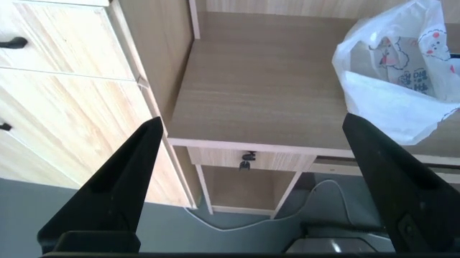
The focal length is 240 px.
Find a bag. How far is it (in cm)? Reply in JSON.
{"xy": [393, 63], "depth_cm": 60.0}
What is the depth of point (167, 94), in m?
0.537
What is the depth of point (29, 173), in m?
1.061
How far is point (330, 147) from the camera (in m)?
0.470
